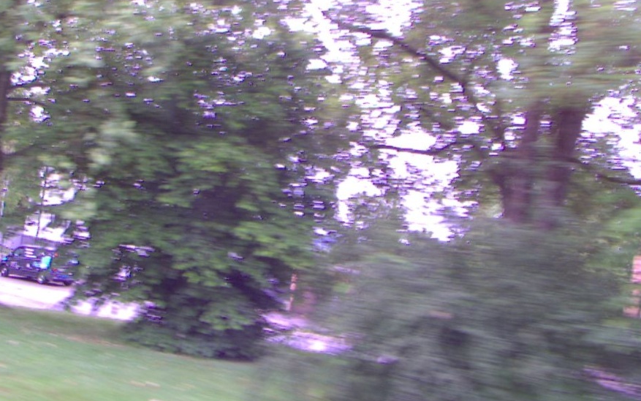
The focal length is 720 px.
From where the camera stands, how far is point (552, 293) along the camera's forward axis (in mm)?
7749

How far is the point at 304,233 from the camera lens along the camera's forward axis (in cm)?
1327

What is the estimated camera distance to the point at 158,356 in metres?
11.5

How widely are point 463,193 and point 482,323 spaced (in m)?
11.6

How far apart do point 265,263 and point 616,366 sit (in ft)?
23.3

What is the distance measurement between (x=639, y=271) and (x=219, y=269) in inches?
266

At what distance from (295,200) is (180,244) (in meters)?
3.01

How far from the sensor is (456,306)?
7568 mm

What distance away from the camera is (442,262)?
26.1 feet

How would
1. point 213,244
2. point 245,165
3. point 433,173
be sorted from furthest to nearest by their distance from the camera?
point 433,173
point 213,244
point 245,165

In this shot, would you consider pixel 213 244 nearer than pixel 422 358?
No

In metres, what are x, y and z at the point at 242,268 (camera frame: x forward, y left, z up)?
(12.71, 1.39, -1.16)

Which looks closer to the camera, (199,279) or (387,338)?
(387,338)

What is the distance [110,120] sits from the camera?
41.4 feet

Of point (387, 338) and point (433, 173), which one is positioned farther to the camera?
point (433, 173)

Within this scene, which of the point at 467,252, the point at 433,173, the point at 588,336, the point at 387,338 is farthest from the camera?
the point at 433,173

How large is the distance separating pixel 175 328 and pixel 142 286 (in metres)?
1.35

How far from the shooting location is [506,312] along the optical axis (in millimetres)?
8563

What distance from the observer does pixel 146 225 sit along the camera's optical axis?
12.4 metres

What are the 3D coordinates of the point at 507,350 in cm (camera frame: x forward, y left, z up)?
(750, -196, -151)

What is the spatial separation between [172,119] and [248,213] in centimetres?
206

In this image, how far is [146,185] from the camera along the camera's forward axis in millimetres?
12802

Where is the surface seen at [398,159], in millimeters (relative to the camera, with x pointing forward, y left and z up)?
(20061, -2109, 1054)
